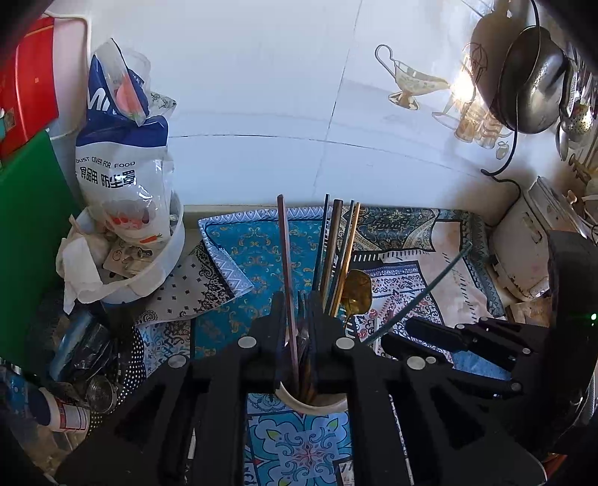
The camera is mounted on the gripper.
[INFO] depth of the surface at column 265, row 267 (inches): 14
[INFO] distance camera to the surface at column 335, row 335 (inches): 3
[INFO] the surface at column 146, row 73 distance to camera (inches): 6
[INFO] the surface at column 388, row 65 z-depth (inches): 8
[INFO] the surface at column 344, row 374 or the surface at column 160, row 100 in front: surface at column 344, row 374
